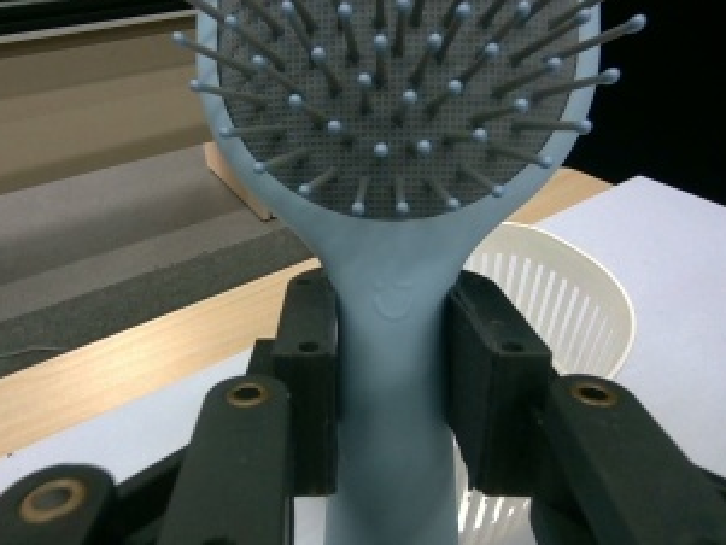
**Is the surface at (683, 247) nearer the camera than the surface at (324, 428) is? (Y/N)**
N.

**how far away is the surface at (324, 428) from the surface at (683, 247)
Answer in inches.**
18.6 inches.

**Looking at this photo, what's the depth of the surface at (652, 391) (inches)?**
13.0 inches.

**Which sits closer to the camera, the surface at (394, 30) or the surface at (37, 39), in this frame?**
The surface at (394, 30).

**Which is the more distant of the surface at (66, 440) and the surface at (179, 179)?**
The surface at (179, 179).

